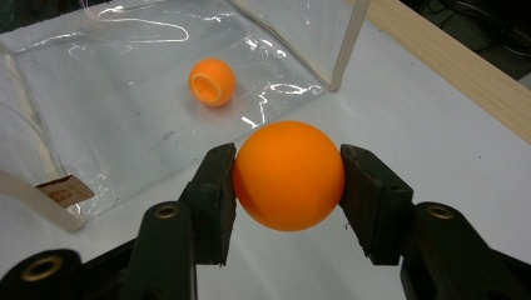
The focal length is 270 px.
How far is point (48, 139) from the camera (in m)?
0.222
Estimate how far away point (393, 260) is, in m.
0.075
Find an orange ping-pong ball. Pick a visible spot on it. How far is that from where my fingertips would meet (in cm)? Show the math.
Where the fingertips would meet: at (286, 165), depth ≈ 11.2 cm
Orange ping-pong ball: at (213, 78), depth ≈ 21.5 cm
Forward = object depth - fingertip depth = 21.5 - 11.2 = 10.3 cm
Right of the fingertips ≈ -5.0 cm
Down from the fingertips ≈ -6.3 cm
Total distance = √(forward² + right² + down²) = √(10.3² + (-5.0)² + (-6.3)²) = 13.1 cm
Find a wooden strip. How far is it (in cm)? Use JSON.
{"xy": [492, 90], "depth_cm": 30.0}
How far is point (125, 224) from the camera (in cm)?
19.3
